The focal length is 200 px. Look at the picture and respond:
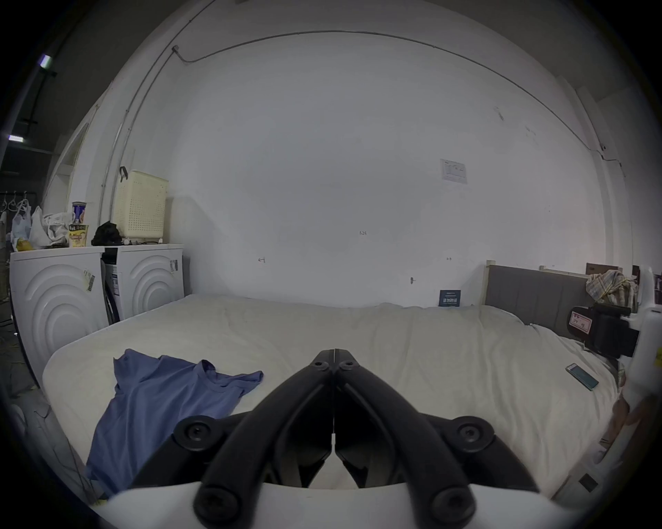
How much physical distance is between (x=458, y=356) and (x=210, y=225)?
1.607m

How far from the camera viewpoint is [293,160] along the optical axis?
46.45 inches

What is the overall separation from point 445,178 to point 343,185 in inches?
28.77

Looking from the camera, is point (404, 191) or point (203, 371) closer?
point (203, 371)

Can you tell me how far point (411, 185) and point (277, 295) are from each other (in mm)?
1151

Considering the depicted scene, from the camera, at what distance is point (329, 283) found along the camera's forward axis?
1.225 m

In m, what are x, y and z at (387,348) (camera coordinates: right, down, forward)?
(0.197, 0.293, 0.636)

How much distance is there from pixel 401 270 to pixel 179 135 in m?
2.217

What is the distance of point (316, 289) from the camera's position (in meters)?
1.231

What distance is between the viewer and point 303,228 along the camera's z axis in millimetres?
1211

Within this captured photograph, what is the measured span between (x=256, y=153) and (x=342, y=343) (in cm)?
132.2

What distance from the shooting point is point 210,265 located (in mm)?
1261

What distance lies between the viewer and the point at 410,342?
2.201ft

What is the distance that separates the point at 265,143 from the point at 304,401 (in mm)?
1516

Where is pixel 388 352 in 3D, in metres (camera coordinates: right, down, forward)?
(0.193, 0.297, 0.609)

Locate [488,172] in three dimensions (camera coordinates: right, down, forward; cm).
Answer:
(124.8, -73.4, 111.5)

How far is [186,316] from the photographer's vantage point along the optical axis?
2.381ft

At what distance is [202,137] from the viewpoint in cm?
118.5

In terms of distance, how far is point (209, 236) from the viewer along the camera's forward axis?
1.246 m

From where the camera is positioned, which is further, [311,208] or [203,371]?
[311,208]
